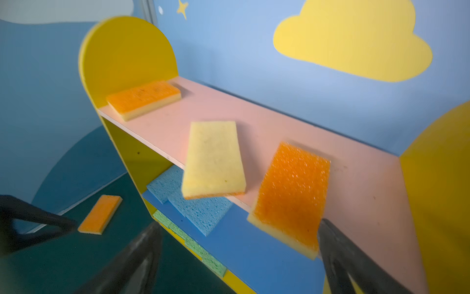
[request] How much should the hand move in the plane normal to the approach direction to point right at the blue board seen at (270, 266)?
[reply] right: 0.08 meters, down: 0.32 meters
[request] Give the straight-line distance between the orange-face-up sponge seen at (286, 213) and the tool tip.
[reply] 0.08 meters
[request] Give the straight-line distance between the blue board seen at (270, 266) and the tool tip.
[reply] 0.36 meters
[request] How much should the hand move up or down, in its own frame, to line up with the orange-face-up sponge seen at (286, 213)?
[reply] down: 0.05 meters
